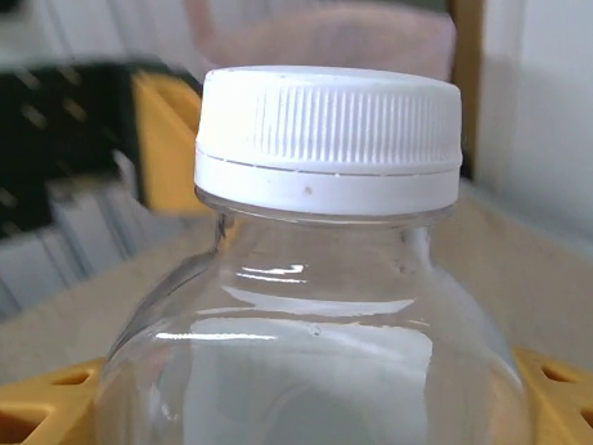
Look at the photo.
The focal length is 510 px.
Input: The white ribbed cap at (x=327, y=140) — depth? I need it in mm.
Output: It's about 65 millimetres away.
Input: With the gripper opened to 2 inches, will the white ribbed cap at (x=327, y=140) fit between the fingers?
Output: Yes
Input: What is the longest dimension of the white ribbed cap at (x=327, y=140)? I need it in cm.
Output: 4 centimetres end to end.
